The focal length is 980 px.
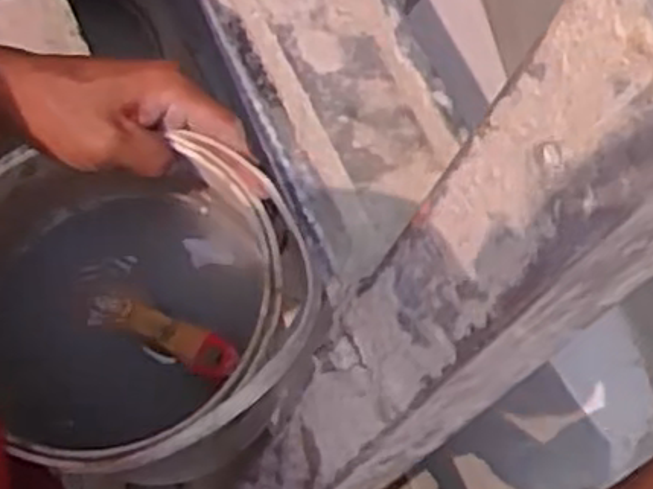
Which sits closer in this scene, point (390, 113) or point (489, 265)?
point (489, 265)

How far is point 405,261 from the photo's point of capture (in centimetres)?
26.0

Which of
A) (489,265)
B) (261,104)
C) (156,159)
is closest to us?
(489,265)

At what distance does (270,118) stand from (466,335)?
115 mm

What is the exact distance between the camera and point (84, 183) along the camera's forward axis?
0.583 m

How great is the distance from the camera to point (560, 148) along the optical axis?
0.193m

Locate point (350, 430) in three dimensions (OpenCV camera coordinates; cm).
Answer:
(0.9, 6.5, 34.2)

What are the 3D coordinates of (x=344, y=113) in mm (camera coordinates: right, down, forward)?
(6, -45, 337)

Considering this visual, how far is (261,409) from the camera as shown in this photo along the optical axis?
0.554 m

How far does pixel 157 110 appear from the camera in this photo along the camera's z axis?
0.508m

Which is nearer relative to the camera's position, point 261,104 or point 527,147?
point 527,147

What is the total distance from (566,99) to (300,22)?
177mm

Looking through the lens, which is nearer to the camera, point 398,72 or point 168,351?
point 398,72

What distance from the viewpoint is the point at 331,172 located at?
0.326m

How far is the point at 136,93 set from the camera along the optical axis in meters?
0.501

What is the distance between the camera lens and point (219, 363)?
548 millimetres

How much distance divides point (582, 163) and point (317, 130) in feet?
0.497

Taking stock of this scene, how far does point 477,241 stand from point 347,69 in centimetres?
13.2

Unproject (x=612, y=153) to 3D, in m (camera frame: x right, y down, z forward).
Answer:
(0.053, -0.017, 0.182)

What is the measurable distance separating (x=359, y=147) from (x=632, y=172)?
16.1 cm

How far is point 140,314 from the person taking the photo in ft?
1.926

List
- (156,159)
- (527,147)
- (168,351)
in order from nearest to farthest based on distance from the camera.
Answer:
(527,147) → (156,159) → (168,351)

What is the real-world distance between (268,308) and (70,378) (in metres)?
0.225
